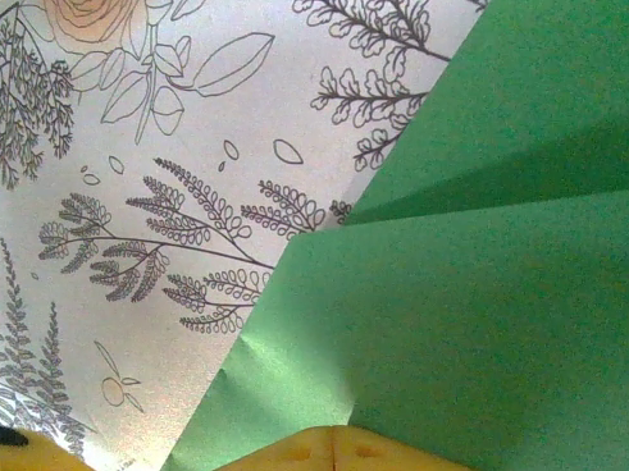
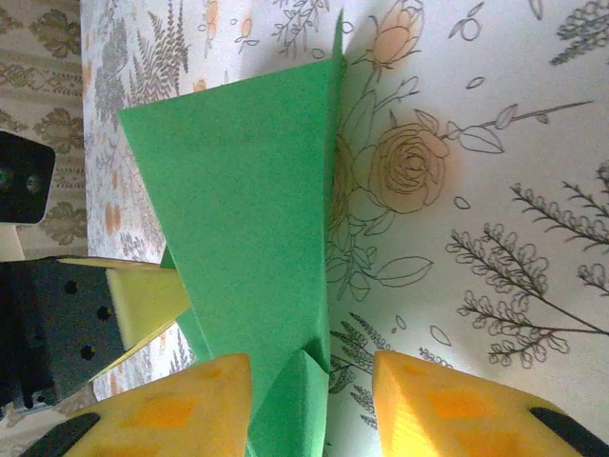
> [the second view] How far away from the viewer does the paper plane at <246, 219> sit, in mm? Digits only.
126
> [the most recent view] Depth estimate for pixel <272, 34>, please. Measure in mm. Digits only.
158
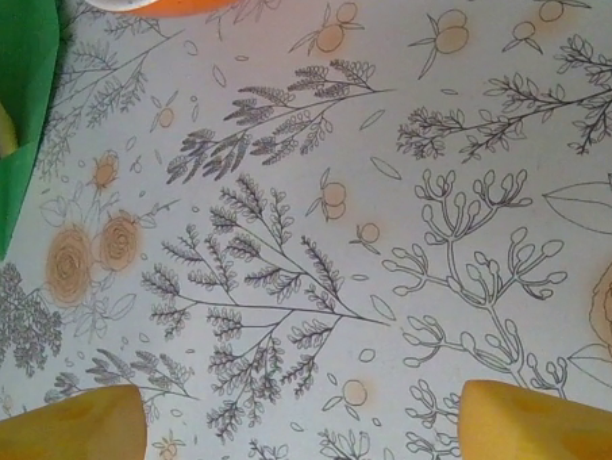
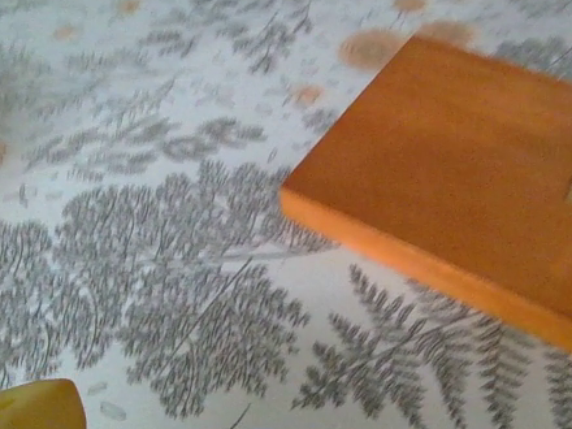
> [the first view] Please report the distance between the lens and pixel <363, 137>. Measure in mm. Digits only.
83
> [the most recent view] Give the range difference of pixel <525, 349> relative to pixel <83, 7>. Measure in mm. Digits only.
-155
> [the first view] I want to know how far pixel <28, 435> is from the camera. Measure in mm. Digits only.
105
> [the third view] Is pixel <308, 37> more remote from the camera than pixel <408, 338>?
yes
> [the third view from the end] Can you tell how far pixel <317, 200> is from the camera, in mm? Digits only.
125
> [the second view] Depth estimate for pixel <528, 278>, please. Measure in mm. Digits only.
84
